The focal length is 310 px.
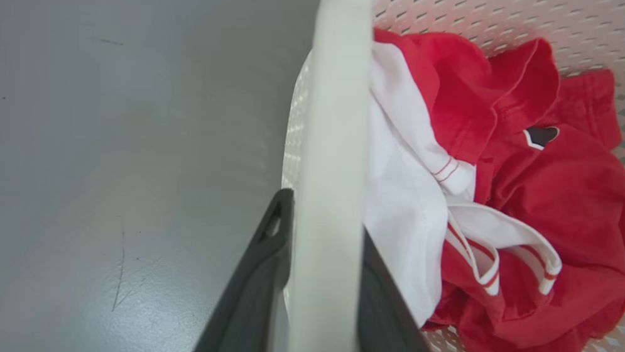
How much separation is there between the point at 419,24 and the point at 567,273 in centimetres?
15.5

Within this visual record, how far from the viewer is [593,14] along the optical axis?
154mm

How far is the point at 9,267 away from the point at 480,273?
0.841ft

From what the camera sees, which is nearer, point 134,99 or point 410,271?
point 410,271

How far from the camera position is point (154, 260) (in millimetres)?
195

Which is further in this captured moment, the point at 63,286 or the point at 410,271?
the point at 63,286

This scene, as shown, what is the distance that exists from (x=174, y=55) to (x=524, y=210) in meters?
0.237

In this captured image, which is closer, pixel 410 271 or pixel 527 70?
pixel 410 271

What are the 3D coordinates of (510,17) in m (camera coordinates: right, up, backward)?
(0.100, 0.079, -0.156)

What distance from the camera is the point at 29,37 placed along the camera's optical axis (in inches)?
6.27

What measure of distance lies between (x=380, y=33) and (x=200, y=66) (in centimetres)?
11.2

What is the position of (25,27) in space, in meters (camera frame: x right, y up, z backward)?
(-0.159, 0.082, -0.158)

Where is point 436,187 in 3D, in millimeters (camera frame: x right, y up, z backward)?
(55, -5, -139)

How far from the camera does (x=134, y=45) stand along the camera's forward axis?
0.177 meters

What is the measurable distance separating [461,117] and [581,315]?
0.412ft

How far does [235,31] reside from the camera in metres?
0.195

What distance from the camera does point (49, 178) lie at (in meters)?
0.170

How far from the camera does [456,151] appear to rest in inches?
6.23

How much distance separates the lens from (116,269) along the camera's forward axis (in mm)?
188

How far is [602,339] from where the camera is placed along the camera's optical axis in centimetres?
18.0

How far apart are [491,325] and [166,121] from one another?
0.718ft
